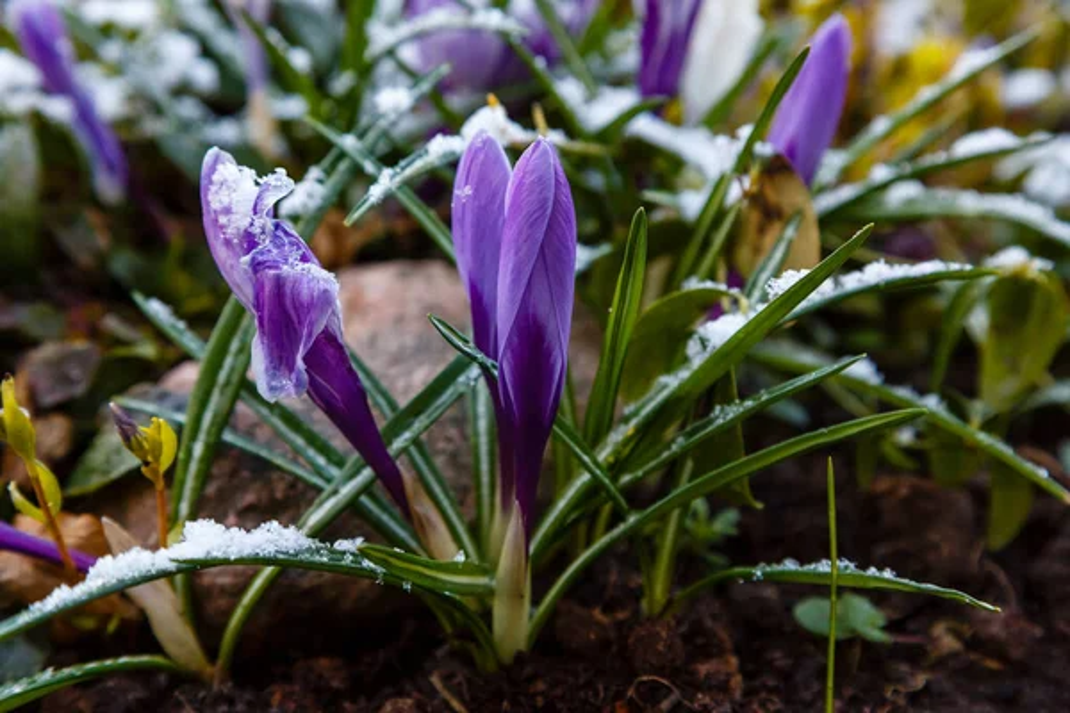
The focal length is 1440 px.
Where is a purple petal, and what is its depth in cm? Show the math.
Location: (534, 311)
Edge pixels: (526, 517), (541, 139)
Apparent size = sqrt((541 - 526)^2 + (517 - 139)^2) = 378 px
Actual size ≈ 7.1 cm
Depth = focal length * actual size / apparent size = 1440 * 7.1 / 378 = 27.0 cm
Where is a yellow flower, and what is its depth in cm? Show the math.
Location: (148, 444)
Edge pixels: (113, 403), (168, 467)
Apparent size = sqrt((168 - 113)^2 + (467 - 403)^2) = 84 px
Actual size ≈ 1.7 cm
Depth = focal length * actual size / apparent size = 1440 * 1.7 / 84 = 29.1 cm
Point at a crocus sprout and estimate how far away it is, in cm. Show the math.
Location: (518, 332)
Edge pixels: (489, 136), (510, 660)
Apparent size = sqrt((510 - 489)^2 + (660 - 136)^2) = 524 px
Actual size ≈ 10.0 cm
Depth = focal length * actual size / apparent size = 1440 * 10.0 / 524 = 27.5 cm
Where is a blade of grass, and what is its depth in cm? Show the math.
Location: (703, 491)
Edge pixels: (532, 619), (913, 409)
Apparent size = sqrt((913 - 532)^2 + (619 - 409)^2) = 435 px
Actual size ≈ 9.1 cm
Depth = focal length * actual size / apparent size = 1440 * 9.1 / 435 = 30.1 cm
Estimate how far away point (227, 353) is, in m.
0.334
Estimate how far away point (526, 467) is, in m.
0.295
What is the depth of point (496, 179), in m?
0.275
